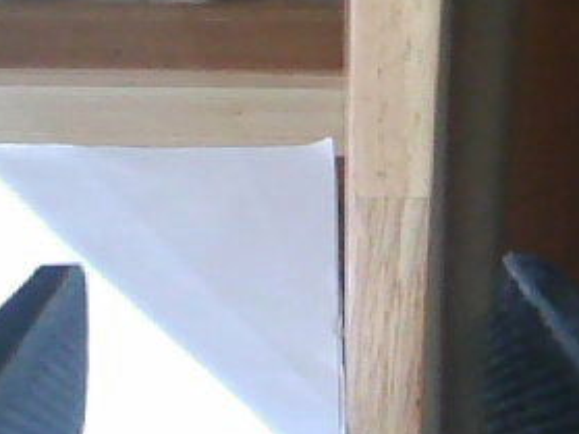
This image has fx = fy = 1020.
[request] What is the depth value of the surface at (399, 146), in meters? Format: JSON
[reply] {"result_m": 0.185}
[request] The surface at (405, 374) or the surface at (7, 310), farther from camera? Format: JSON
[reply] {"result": "surface at (405, 374)"}
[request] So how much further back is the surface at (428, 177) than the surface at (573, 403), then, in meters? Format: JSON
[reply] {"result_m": 0.091}
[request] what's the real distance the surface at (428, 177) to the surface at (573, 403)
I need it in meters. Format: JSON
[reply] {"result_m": 0.094}
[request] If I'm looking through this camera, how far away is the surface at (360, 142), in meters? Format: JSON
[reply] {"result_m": 0.184}
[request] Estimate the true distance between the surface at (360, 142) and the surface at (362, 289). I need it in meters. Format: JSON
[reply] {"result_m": 0.026}
